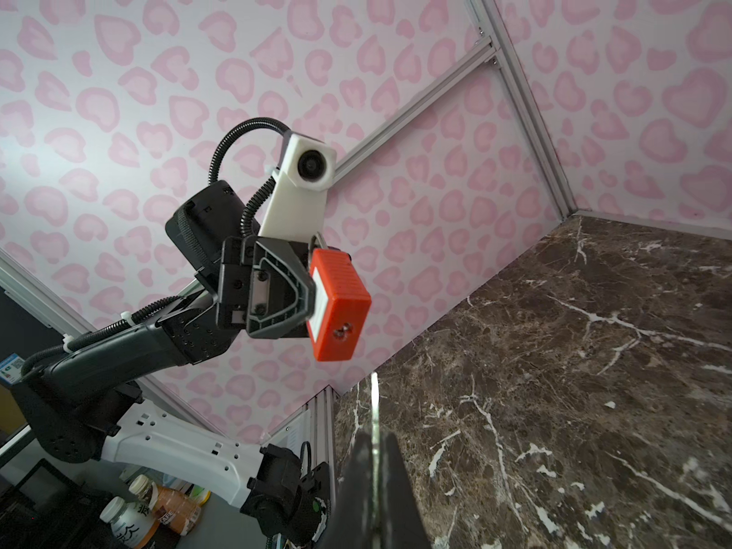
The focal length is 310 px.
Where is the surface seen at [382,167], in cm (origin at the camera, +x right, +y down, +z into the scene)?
(3.7, -22.2, 68.1)

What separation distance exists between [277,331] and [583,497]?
36.7 centimetres

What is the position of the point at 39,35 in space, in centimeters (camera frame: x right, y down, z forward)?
(-55.9, -38.3, 54.3)

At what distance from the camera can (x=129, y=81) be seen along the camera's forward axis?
1.898 ft

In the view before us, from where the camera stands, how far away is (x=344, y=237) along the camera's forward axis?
713 mm

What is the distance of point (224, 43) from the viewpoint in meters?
0.585

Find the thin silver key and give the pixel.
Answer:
(374,395)

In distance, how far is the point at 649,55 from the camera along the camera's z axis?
0.419 meters

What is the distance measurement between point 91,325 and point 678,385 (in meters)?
1.006

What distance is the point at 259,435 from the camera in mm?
818

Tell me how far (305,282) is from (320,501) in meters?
0.508

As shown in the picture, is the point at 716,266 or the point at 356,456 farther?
the point at 716,266

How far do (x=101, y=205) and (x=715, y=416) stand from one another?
3.194 feet

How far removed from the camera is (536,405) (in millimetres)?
426

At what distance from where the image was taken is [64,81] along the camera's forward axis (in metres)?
0.564

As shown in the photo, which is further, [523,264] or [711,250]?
[523,264]

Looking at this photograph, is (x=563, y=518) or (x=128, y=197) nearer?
(x=563, y=518)

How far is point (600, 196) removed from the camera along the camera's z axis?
647 mm
